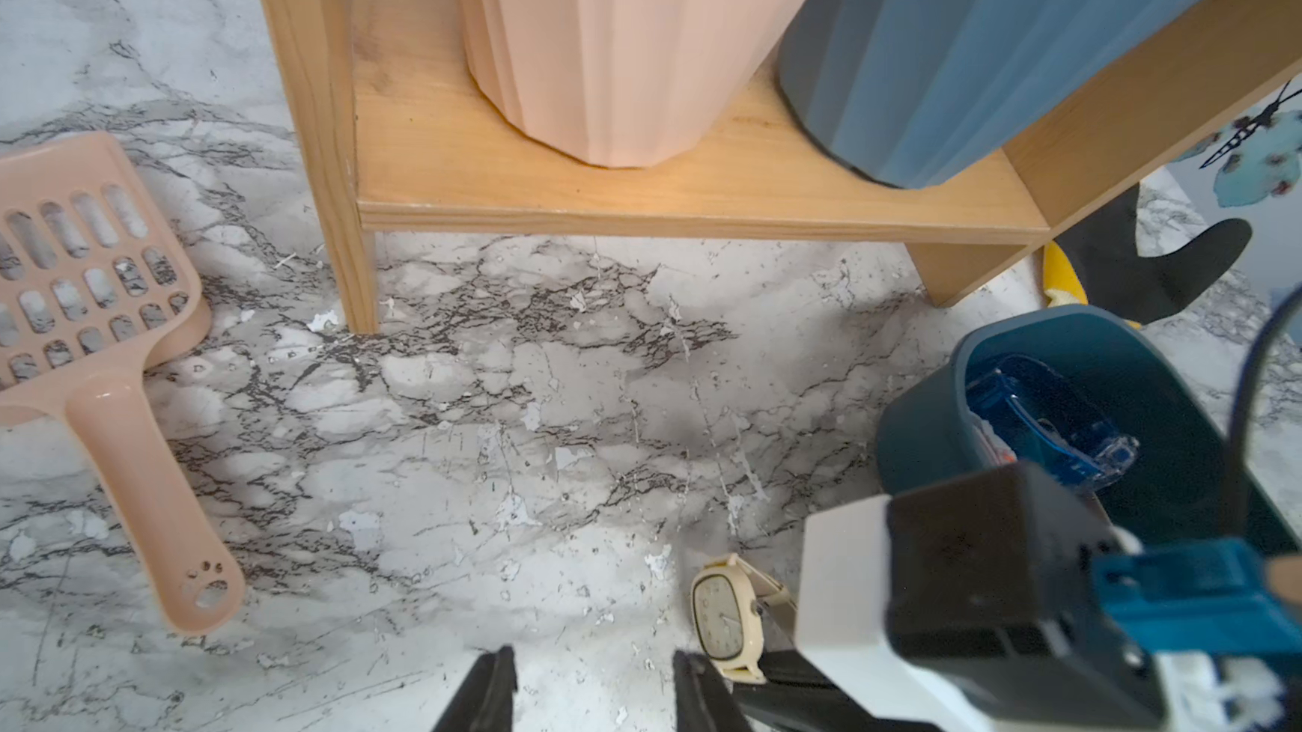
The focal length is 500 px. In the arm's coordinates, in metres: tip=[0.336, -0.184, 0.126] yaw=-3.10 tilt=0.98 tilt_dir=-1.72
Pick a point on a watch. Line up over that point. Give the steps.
Watch: at (728, 617)
Going straight down, the gripper lands at: (512, 673)
Error right in the picture ≈ 0.075 m
Error up in the picture ≈ 0.017 m
Picture right, in the arm's axes = (cos(yaw), sin(yaw)) = (cos(-3.10), sin(-3.10)) = (-0.999, -0.042)
Picture up, in the arm's axes = (-sin(yaw), cos(yaw)) = (0.042, -0.999)
Move = error right × picture right + error up × picture up = 0.075 × (-0.999, -0.042) + 0.017 × (0.042, -0.999) = (-0.074, -0.020) m
Goal = tip + move = (0.336, -0.184) + (-0.074, -0.020) = (0.262, -0.204) m
Length of the move = √((-0.074)² + (-0.020)²) = 0.077 m
Already lined up (within 0.02 m)? 0.077 ≥ 0.02, so no
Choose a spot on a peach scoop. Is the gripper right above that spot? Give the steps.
Peach scoop: at (36, 299)
Going straight down, the gripper lands at: (512, 673)
Error right in the picture ≈ -0.192 m
Error up in the picture ≈ 0.120 m
Picture right, in the arm's axes = (cos(yaw), sin(yaw)) = (cos(-3.10), sin(-3.10)) = (-0.999, -0.042)
Picture up, in the arm's axes = (-sin(yaw), cos(yaw)) = (0.042, -0.999)
Move = error right × picture right + error up × picture up = -0.192 × (-0.999, -0.042) + 0.120 × (0.042, -0.999) = (0.197, -0.112) m
Goal = tip + move = (0.336, -0.184) + (0.197, -0.112) = (0.533, -0.296) m
Length of the move = √(0.197² + (-0.112)²) = 0.227 m
Lined up (within 0.02 m)? 0.227 ≥ 0.02, so no
